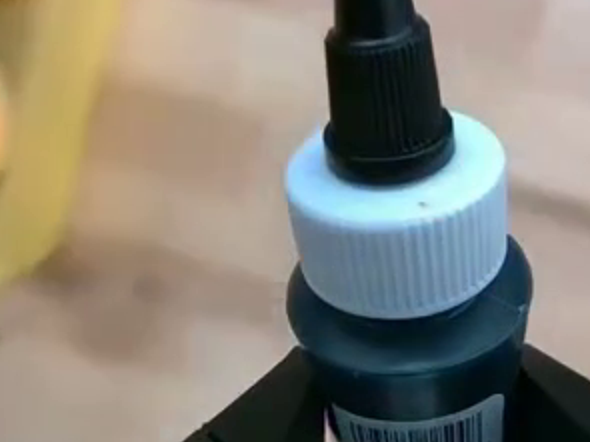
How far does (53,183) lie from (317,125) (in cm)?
12.3

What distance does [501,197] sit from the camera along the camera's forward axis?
0.259ft

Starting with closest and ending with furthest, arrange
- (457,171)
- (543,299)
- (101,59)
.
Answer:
(457,171)
(543,299)
(101,59)

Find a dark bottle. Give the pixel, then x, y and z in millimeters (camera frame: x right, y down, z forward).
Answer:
(401,347), at (14, 16, 81)

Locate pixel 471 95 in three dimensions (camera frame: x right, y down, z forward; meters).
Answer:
(0.083, -0.059, 0.304)

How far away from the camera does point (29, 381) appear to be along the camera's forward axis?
314 millimetres

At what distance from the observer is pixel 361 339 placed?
8.4 centimetres

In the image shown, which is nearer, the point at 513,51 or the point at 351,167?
the point at 351,167

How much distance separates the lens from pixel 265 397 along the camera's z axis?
0.084 m

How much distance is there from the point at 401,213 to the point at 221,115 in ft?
0.815

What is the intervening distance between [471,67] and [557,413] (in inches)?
9.97

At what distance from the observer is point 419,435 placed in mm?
86

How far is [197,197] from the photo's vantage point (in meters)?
0.313

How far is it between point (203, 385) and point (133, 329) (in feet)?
0.138

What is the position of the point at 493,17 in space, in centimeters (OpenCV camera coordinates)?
(9.4, -9.6, 30.5)

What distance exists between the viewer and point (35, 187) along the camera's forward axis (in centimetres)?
30.1

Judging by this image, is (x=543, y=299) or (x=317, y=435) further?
(x=543, y=299)

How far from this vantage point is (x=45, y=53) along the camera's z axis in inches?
12.72
